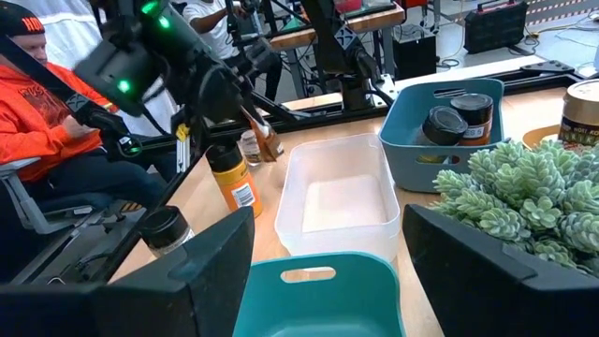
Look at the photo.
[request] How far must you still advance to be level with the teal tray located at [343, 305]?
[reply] Roughly 4.3 in.
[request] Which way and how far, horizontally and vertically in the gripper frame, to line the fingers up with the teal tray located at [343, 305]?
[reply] 1.2 in right, 5.8 in down.
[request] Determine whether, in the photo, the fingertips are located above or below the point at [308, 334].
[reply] Above.
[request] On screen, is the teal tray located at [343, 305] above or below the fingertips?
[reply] Below.
